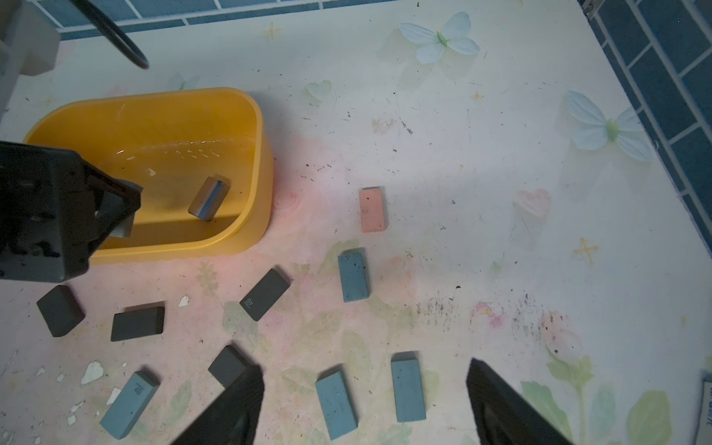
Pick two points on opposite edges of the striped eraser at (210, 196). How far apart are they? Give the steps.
Actual span ≈ 4.9 cm
Opposite edges: (198, 217), (222, 177)
Span in the image = √((222 − 198)² + (217 − 177)²) = 47 px
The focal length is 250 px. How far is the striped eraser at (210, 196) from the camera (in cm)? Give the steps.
Distance = focal length × actual span / span in the image = 250 × 4.9 / 47 = 26.1 cm
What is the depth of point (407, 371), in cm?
22.5
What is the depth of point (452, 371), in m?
0.23
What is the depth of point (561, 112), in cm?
31.7
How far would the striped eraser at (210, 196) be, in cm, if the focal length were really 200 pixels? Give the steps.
Distance = focal length × actual span / span in the image = 200 × 4.9 / 47 = 20.9 cm
